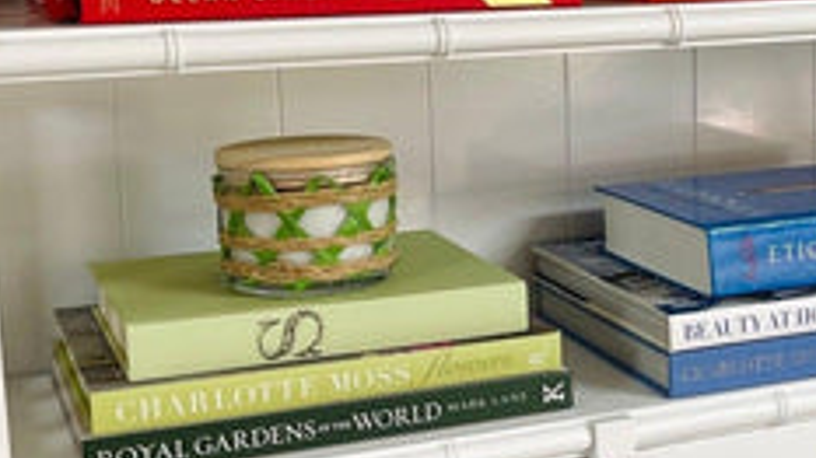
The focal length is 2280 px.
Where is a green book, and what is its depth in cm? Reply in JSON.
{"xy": [313, 424], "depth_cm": 132.8}
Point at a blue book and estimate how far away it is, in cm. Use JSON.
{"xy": [803, 344], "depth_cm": 145.7}
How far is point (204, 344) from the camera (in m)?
1.315
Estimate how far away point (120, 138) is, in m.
1.524
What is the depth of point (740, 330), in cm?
143.8
